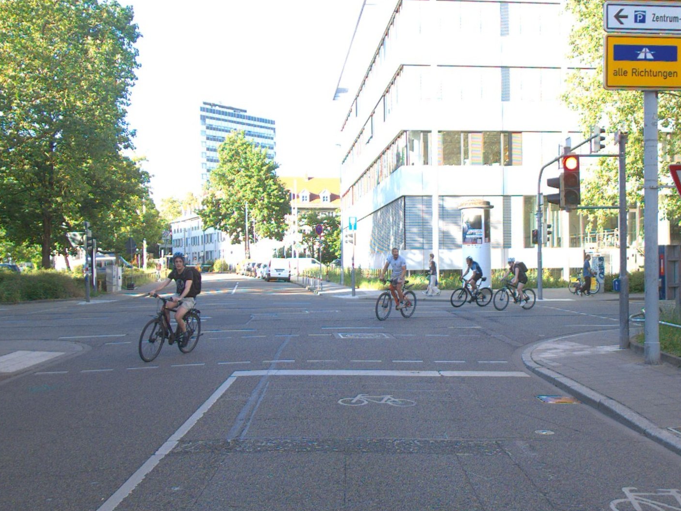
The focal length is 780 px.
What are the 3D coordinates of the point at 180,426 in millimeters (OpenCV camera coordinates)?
(-1567, 1600, 7769)

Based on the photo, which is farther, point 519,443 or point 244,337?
point 244,337

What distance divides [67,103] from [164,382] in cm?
2588

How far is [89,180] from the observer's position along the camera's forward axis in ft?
128

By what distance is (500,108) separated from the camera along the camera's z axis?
4741 cm

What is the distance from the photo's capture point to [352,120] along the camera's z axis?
259 ft

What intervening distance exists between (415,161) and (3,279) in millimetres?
23776

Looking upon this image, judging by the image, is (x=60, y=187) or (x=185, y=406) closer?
(x=185, y=406)

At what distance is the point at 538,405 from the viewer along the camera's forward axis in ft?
28.9

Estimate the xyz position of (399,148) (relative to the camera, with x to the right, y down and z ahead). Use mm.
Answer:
(3757, -6433, 49326)

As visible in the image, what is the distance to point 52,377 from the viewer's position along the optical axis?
12052 millimetres

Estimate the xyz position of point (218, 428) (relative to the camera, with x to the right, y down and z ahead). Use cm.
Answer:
(-116, 157, 752)

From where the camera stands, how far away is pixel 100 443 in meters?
7.13

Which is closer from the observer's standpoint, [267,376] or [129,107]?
[267,376]

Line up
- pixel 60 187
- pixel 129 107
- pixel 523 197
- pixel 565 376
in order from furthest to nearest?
pixel 523 197
pixel 60 187
pixel 129 107
pixel 565 376

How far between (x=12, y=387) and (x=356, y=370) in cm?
483

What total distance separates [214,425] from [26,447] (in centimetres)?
166

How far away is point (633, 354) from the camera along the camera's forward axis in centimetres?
1214

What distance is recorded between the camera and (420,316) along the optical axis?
71.6 ft

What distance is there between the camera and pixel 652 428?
24.5 feet

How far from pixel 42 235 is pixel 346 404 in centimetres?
4089

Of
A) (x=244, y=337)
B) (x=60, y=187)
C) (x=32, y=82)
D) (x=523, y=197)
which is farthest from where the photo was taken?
(x=523, y=197)

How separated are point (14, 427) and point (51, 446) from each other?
128 cm
